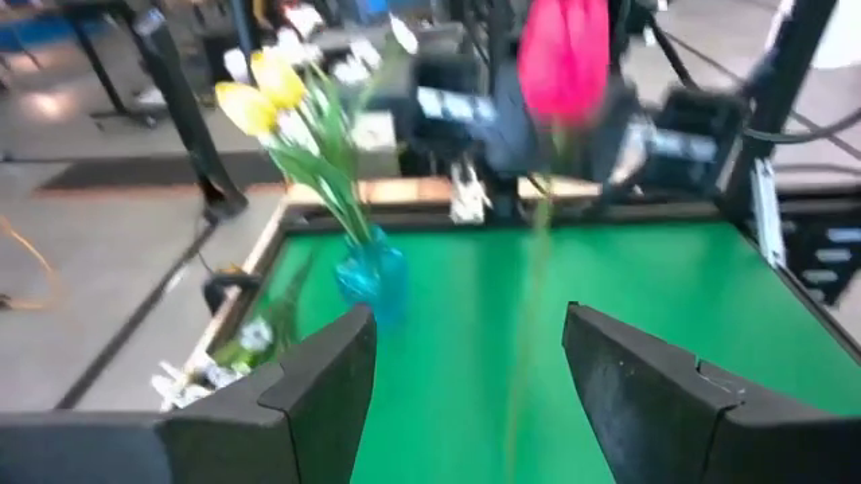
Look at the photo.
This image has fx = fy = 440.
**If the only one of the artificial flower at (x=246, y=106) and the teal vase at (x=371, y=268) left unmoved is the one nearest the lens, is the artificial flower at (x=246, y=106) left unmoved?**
yes

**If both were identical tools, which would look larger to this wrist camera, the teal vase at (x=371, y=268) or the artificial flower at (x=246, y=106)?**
the artificial flower

